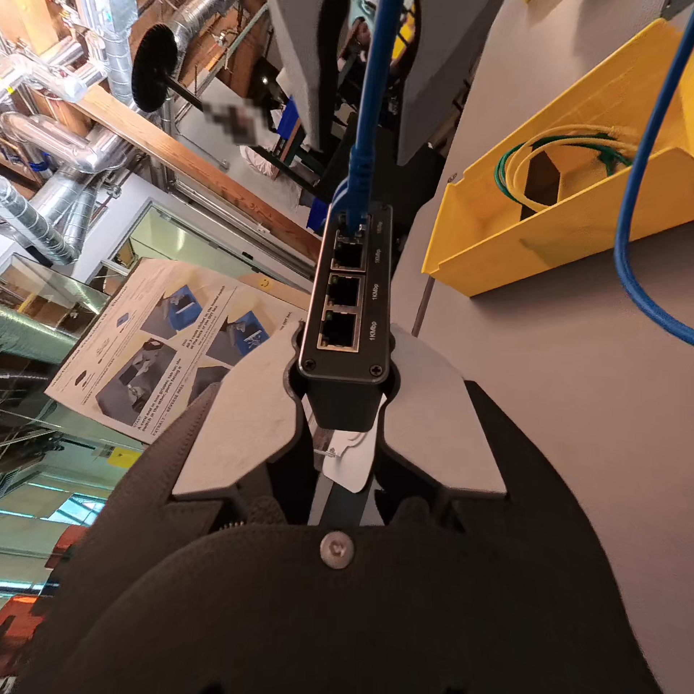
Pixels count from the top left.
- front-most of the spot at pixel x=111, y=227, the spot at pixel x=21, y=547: spot at pixel x=111, y=227
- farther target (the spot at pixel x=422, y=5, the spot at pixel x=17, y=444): spot at pixel x=17, y=444
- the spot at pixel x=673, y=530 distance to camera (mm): 209
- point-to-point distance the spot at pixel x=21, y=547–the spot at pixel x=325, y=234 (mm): 6870
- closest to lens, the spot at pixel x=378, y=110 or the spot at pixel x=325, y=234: spot at pixel x=378, y=110
